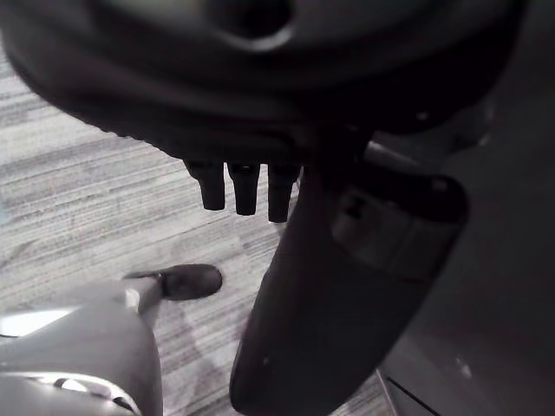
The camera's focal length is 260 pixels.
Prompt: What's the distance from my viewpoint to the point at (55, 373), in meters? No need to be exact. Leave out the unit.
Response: 0.14

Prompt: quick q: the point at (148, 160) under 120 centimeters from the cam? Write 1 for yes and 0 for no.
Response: 1

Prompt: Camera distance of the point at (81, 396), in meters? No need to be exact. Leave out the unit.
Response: 0.14

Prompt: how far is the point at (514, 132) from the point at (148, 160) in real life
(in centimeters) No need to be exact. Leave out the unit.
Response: 65

